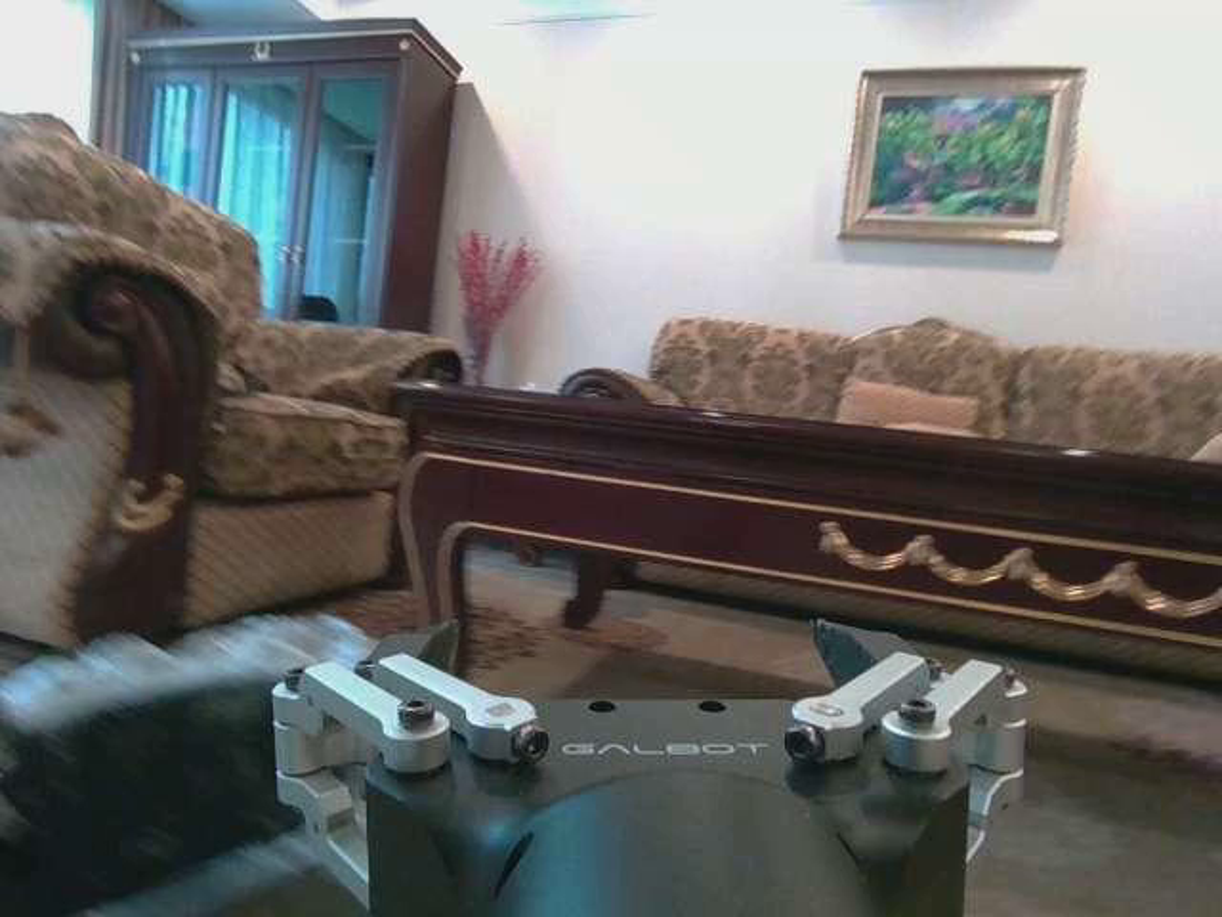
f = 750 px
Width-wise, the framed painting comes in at 79 cm.
